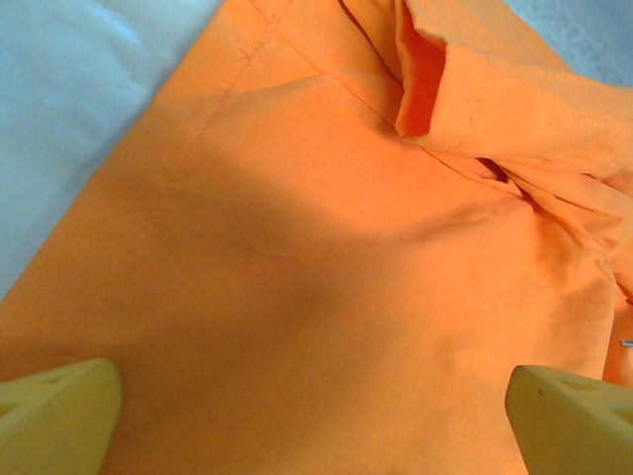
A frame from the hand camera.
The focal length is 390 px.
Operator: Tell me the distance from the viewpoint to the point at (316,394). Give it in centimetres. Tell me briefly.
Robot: 13 cm.
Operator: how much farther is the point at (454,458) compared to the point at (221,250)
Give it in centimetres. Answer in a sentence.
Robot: Depth difference is 3 cm.
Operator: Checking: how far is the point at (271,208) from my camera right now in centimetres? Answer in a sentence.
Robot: I'd say 13 cm.
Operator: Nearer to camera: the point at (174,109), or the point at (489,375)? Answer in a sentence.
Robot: The point at (174,109) is the nearer one.
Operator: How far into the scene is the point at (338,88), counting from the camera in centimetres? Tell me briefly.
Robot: Roughly 16 cm.
